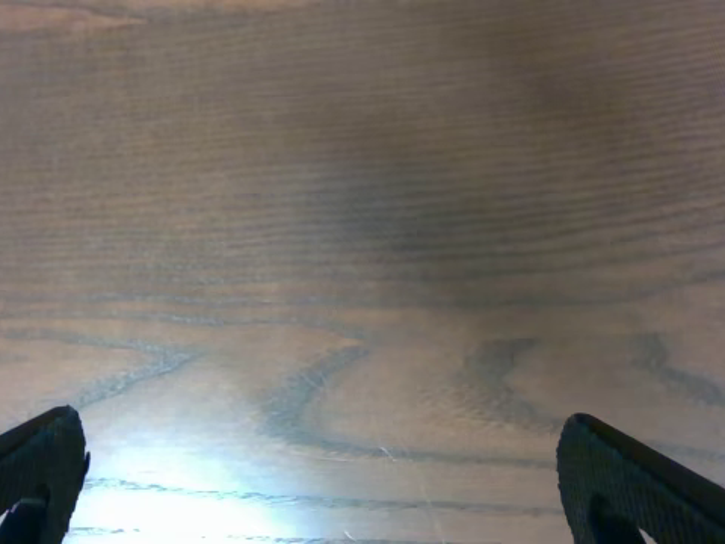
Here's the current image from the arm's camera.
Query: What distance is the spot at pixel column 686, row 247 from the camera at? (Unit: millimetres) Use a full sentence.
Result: Along the camera's viewing axis, the spot at pixel column 686, row 247 is 249 millimetres out.
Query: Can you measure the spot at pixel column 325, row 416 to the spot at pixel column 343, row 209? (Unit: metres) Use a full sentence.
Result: The 3D distance between the spot at pixel column 325, row 416 and the spot at pixel column 343, row 209 comes to 0.100 metres.
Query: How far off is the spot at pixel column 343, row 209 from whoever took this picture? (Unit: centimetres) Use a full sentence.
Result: The distance from the camera to the spot at pixel column 343, row 209 is 24.5 centimetres.
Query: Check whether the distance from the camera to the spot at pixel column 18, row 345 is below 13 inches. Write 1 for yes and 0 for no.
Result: 1
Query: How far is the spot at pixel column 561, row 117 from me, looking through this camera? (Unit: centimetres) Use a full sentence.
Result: Seen from the camera, the spot at pixel column 561, row 117 lies at a depth of 25.6 centimetres.
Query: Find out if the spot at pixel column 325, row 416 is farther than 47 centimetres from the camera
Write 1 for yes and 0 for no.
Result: 0
